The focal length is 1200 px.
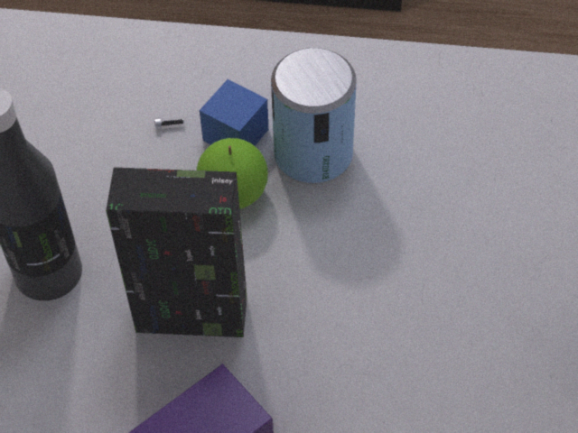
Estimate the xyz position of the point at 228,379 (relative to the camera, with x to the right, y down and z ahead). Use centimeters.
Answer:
(-4.7, 12.8, 94.5)

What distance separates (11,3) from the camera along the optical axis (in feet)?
7.087

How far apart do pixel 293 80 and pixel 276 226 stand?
136 mm

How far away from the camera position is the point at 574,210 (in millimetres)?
1089

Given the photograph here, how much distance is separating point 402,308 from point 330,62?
0.222 m

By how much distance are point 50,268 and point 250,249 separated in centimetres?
17.8

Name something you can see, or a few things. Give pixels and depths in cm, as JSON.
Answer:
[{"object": "block", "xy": [234, 115], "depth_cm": 109.9}]

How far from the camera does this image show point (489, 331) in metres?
1.019

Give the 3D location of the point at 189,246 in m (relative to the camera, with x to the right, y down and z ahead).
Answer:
(-0.075, 0.023, 0.906)

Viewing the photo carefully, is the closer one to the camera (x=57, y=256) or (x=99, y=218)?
(x=57, y=256)

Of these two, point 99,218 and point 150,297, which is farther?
point 99,218

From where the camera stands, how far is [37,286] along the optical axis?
102.3 cm

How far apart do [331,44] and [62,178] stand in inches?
11.87

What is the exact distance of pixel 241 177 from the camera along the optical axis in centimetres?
105.1

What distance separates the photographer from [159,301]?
38.46 inches

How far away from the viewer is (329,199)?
1.099 meters

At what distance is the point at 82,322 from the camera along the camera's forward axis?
1030mm

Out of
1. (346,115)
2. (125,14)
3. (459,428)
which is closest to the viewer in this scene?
(459,428)
